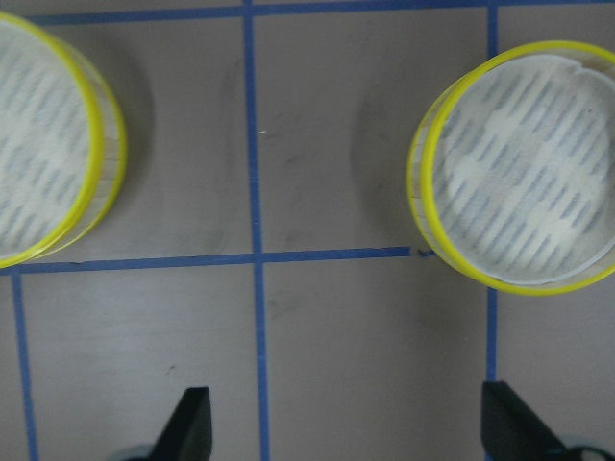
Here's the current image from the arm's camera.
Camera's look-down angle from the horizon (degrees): 84
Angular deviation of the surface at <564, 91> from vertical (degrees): 88
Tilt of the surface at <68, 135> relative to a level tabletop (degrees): 3
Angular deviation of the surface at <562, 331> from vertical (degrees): 90
